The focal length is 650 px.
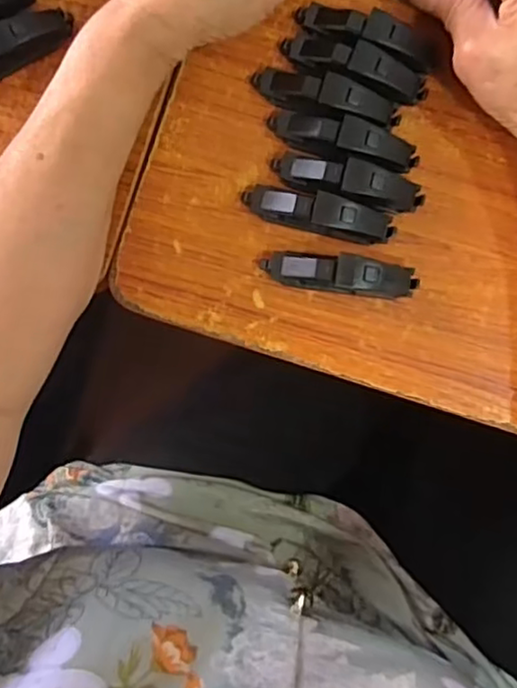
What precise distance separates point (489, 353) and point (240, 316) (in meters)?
0.14

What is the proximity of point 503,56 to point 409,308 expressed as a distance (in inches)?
5.25

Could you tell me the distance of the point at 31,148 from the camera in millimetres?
292

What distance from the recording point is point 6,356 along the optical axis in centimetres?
30.0

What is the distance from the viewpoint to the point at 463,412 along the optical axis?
35.6cm

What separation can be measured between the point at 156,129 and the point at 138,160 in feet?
0.07

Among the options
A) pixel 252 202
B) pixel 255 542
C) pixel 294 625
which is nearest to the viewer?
pixel 294 625

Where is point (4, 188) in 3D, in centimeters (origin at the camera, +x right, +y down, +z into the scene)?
(-12.1, -7.5, 29.3)

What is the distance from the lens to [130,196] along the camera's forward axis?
1.143 ft

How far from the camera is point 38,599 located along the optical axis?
28.3 cm

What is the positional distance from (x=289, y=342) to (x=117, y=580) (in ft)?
0.47

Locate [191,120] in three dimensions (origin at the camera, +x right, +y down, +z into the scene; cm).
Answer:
(-3.8, -12.6, 34.8)

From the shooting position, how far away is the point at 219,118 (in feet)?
1.15

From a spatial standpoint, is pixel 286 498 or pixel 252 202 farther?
pixel 286 498

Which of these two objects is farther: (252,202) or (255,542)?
(255,542)

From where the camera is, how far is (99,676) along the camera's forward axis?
237 mm

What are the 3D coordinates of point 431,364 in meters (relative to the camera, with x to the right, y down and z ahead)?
(0.092, 0.009, 0.355)

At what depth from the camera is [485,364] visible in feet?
1.17

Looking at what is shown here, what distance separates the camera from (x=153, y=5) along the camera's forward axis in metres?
0.28

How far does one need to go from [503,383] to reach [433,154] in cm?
13.0

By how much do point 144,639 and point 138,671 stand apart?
13mm

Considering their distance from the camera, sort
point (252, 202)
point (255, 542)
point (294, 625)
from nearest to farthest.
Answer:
point (294, 625)
point (252, 202)
point (255, 542)
